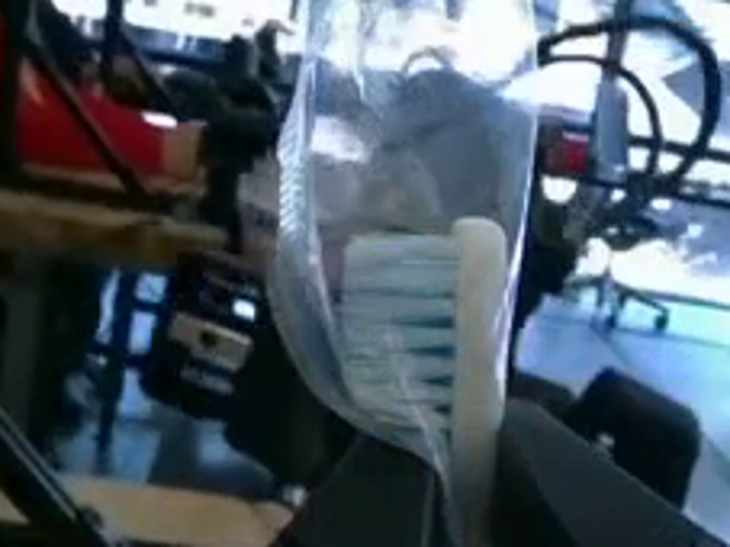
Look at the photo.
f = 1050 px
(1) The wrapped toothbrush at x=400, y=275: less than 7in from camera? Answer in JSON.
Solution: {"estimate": true}
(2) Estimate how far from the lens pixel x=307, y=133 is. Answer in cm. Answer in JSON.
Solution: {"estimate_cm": 9.8}
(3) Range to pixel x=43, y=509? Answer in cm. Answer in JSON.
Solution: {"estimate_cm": 54.1}
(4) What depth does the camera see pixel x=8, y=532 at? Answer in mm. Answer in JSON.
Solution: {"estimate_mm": 596}
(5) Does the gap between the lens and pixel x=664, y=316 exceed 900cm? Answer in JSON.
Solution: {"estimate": false}
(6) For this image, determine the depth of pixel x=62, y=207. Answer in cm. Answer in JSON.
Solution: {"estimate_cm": 152.4}
